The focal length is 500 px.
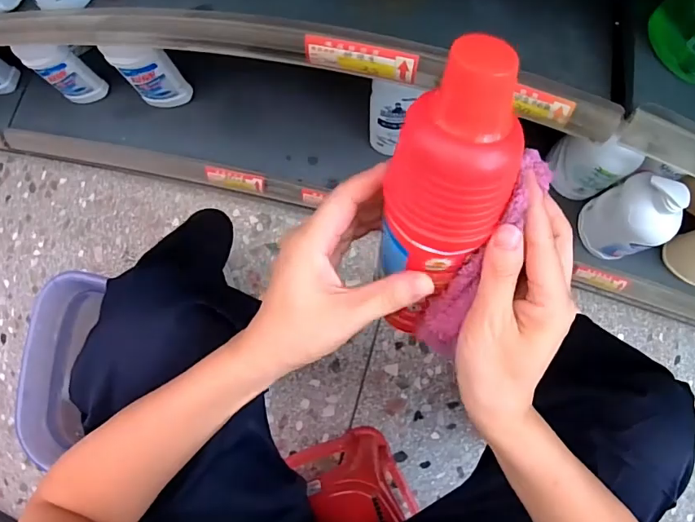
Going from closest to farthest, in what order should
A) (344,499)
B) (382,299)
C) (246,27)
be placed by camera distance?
(382,299) < (246,27) < (344,499)

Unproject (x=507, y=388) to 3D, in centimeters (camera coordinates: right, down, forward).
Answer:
(9.2, 7.2, 27.1)

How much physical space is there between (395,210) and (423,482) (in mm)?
672

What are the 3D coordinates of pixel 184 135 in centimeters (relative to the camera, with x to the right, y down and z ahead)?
(-26.0, -20.4, 76.0)

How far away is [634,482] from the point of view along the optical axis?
0.332m

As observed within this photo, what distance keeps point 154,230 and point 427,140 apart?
74.7cm

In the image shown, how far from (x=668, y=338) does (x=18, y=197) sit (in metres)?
1.354

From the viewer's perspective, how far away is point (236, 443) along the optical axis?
1.246 ft

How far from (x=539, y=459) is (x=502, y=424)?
0.041 m

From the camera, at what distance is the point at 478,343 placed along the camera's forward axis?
0.270 meters

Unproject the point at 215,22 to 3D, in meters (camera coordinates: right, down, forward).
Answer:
(-0.119, -0.217, 0.405)

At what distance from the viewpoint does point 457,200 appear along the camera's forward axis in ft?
0.812

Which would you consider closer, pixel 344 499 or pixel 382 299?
pixel 382 299

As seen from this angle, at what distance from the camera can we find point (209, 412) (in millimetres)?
312

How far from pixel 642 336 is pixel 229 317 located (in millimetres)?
788

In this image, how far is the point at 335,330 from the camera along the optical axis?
294 millimetres

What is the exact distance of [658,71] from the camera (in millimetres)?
365

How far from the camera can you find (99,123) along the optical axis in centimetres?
77.7

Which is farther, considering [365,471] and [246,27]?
[365,471]

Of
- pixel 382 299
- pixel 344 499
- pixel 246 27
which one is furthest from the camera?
pixel 344 499

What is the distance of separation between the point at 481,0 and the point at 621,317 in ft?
2.168

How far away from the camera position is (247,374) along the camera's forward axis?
1.006 ft
